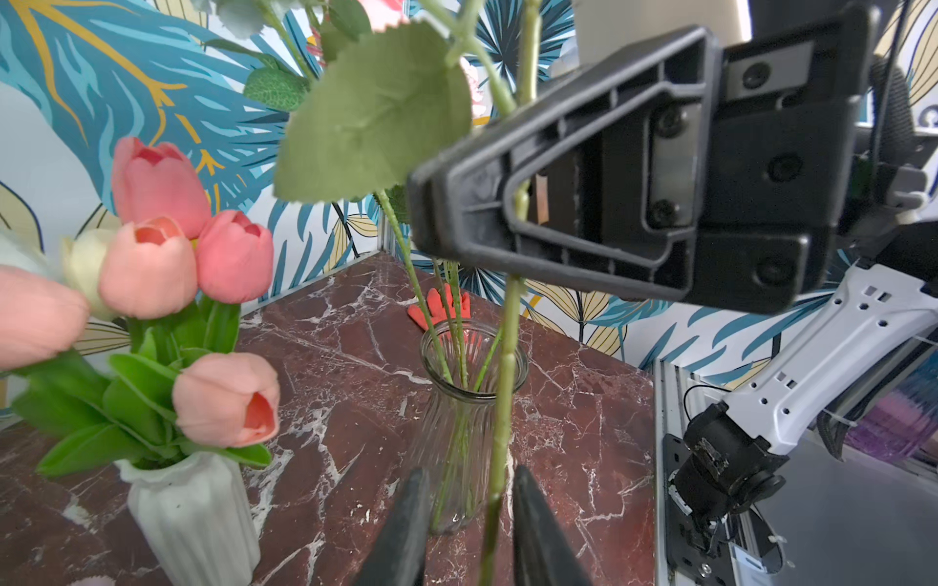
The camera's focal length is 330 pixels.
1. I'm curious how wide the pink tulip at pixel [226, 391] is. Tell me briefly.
39 millimetres
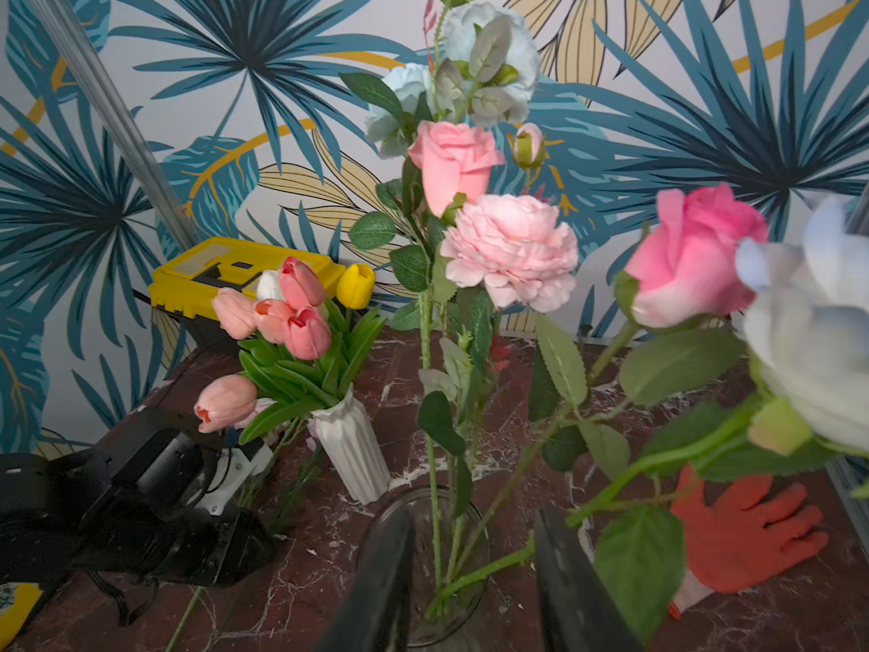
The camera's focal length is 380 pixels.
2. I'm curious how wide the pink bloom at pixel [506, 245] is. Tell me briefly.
77 millimetres
